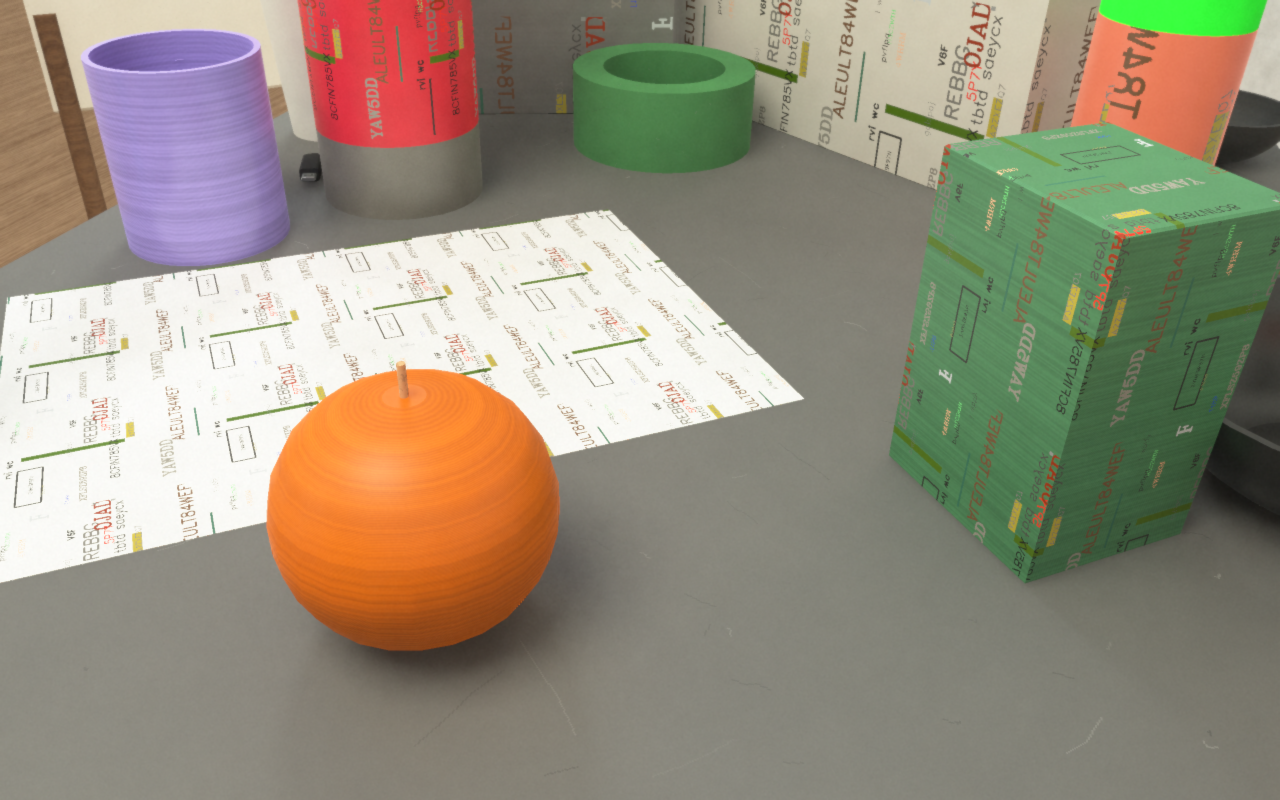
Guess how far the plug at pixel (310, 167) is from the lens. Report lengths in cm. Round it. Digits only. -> 62
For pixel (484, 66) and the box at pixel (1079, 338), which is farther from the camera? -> pixel (484, 66)
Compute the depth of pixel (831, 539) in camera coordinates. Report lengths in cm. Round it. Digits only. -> 36
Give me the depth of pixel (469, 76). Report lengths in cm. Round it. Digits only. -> 57
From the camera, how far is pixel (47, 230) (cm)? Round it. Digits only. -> 281
